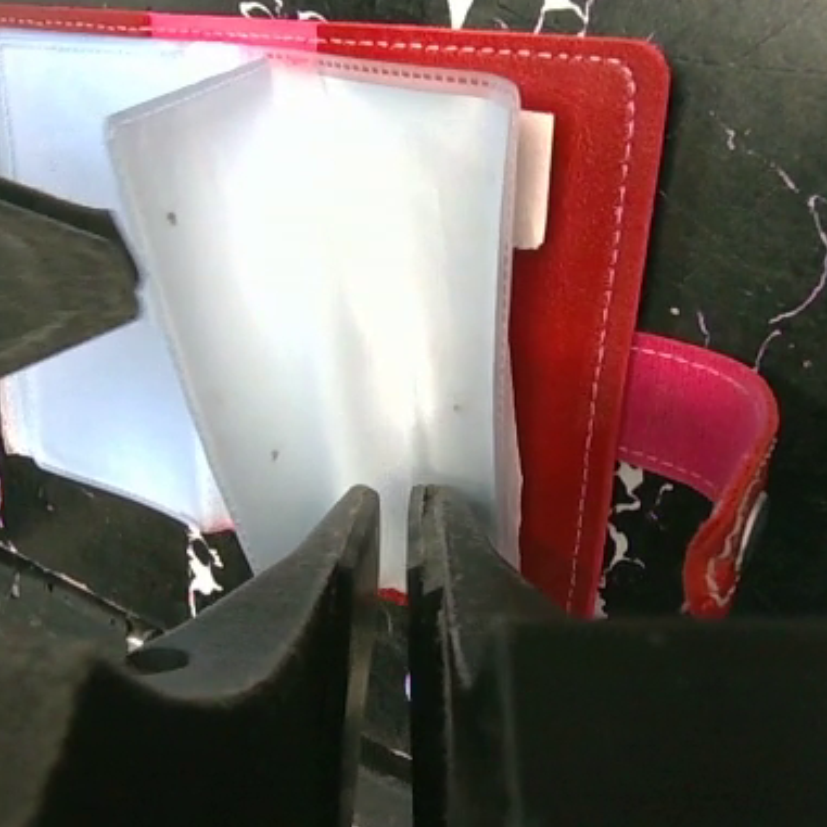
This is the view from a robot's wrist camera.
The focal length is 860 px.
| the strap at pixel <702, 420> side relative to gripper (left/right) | right |
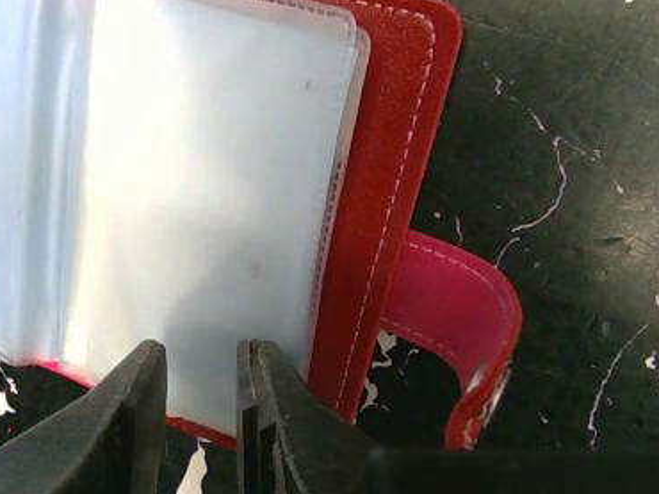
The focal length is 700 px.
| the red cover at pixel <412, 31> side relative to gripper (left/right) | right |
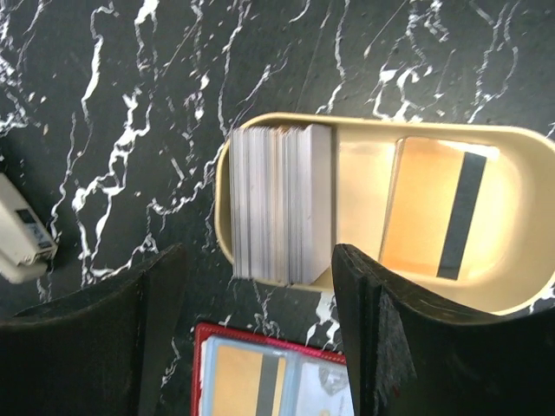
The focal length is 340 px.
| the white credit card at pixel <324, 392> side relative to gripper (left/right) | right |
